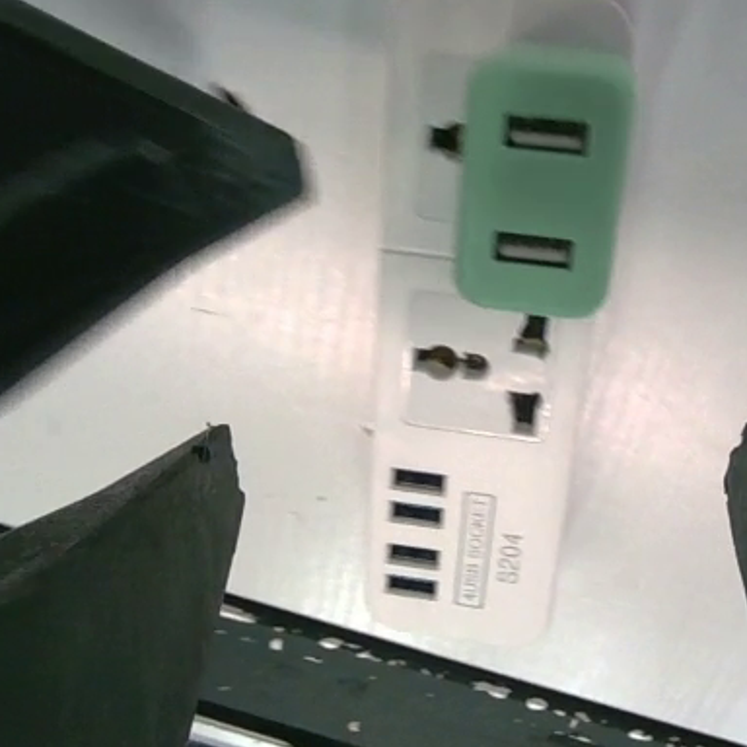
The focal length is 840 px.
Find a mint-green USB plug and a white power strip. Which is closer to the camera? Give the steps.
Mint-green USB plug: pixel (539, 146), depth ≈ 13.4 cm
White power strip: pixel (477, 425), depth ≈ 19.8 cm
Depths: 13.4 < 19.8
Closer to the camera: mint-green USB plug
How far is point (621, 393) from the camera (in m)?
0.221
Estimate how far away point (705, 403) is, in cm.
22.0
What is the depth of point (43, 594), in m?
0.082
